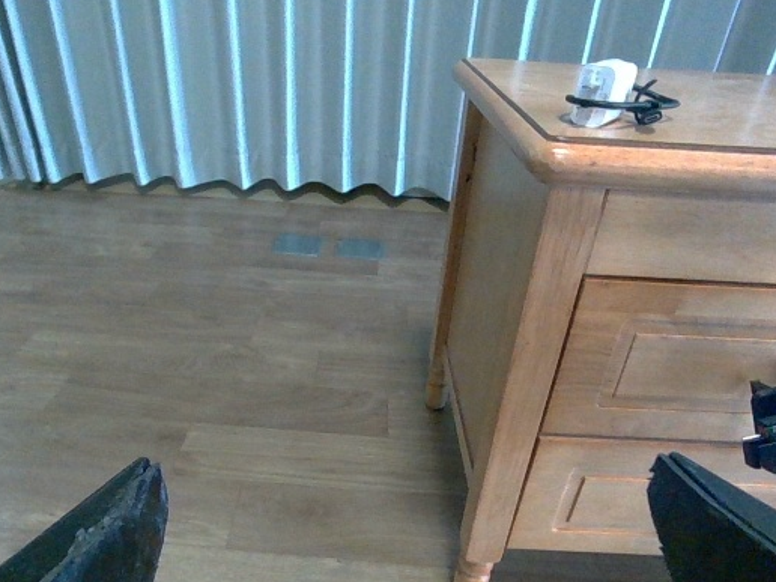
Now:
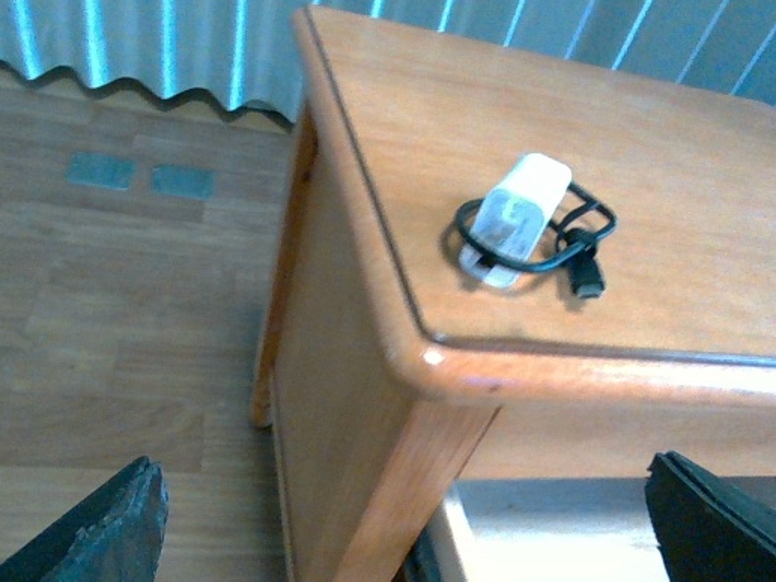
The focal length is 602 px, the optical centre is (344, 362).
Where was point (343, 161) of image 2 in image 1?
[497, 102]
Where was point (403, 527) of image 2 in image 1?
[554, 320]
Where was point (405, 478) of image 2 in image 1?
[548, 266]
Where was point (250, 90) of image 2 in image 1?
[411, 180]
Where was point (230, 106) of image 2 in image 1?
[395, 192]
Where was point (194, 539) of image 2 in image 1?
[385, 479]
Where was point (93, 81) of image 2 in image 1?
[289, 186]
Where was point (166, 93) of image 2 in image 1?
[344, 188]
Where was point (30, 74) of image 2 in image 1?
[244, 186]
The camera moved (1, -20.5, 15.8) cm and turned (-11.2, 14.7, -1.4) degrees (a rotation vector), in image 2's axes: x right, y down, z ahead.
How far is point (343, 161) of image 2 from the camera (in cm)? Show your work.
In image 1: (497, 102)
Lens distortion: small
With the camera's turn undone = (497, 102) rotated by (11.2, -14.7, 1.4) degrees = (355, -38)
Parallax in y = -38 - 161 = -199 px
Pixels from centre = -38 - 362 = -400 px
Depth = (focal length · move down - pixels from centre · move ahead) / parallax = (602 · (-20.5) - (-400) · 15.8) / (-199) = (-12341 - (-6320)) / (-199) = -6021 / (-199) = 30.3 cm
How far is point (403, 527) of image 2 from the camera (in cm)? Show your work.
In image 1: (554, 320)
Lens distortion: small
With the camera's turn undone = (554, 320) rotated by (11.2, -14.7, 1.4) degrees = (398, 207)
Parallax in y = 207 - 527 = -320 px
Pixels from centre = 207 - 362 = -155 px
Depth = (focal length · move down - pixels from centre · move ahead) / parallax = (602 · (-20.5) - (-155) · 15.8) / (-320) = (-12341 - (-2449)) / (-320) = -9892 / (-320) = 30.9 cm
